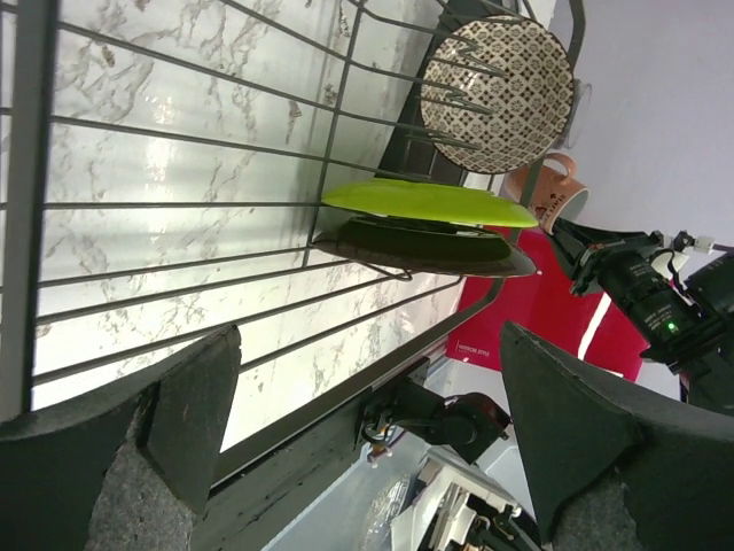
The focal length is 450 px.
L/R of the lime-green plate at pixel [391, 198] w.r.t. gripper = right
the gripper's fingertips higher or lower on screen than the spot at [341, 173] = lower
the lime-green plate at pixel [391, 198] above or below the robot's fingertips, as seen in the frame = above
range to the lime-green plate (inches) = 10
